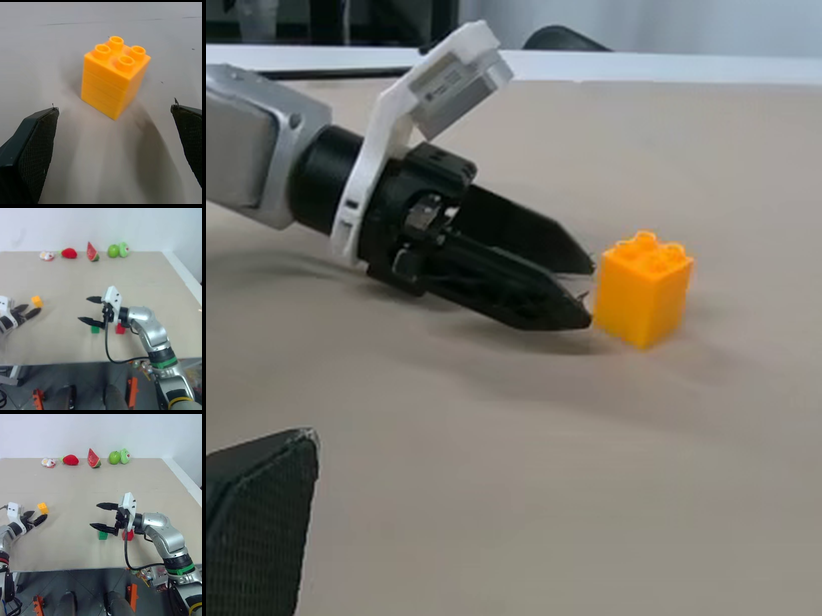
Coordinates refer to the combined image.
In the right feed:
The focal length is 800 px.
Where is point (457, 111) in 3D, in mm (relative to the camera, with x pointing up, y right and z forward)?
(86, -24, 354)

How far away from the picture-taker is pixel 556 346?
35.5cm

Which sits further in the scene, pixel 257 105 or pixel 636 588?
pixel 257 105

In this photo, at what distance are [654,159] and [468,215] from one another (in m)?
0.241

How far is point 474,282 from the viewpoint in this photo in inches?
13.72

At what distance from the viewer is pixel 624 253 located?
35.7cm

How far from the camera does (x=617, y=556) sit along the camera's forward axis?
0.250 meters

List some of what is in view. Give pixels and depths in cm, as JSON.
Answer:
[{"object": "yellow-orange cube", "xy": [644, 288], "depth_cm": 35.0}]

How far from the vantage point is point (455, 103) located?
351 millimetres

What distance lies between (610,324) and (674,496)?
0.352 feet

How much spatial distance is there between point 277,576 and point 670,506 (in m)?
0.211

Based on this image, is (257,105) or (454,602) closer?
(454,602)

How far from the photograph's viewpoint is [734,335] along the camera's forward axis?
1.237ft

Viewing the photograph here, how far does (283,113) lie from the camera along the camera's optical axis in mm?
358

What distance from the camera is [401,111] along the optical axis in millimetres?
341

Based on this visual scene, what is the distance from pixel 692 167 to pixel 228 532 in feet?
1.761

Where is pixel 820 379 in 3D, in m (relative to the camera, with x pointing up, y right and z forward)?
(-0.032, 0.137, 0.351)

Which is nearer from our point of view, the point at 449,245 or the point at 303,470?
the point at 303,470
